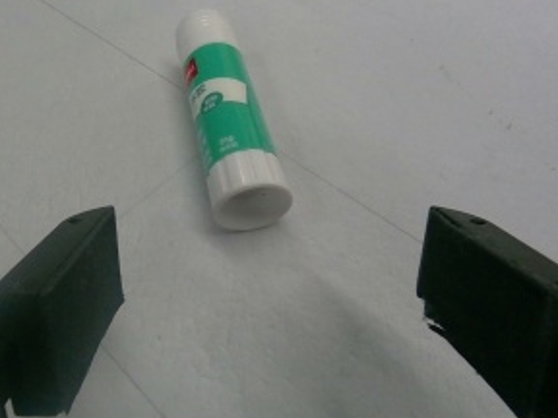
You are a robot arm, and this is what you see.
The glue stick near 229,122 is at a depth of 14cm.
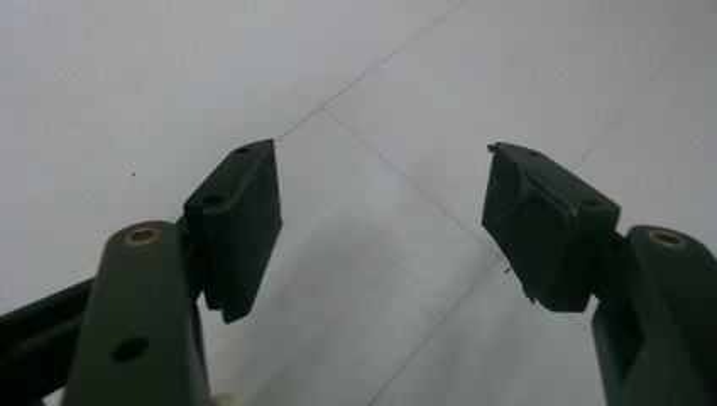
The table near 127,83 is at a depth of 16cm.
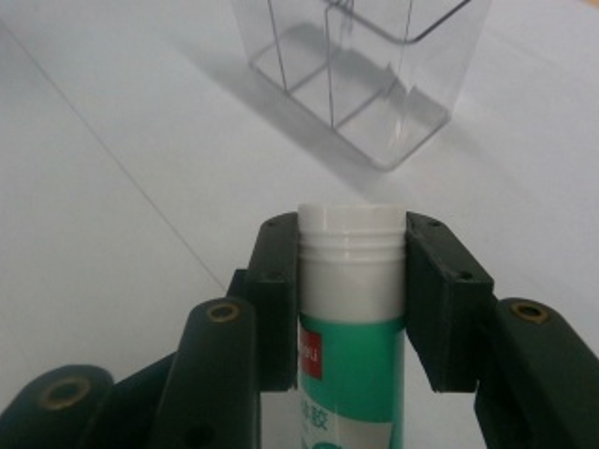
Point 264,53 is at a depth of 25cm.
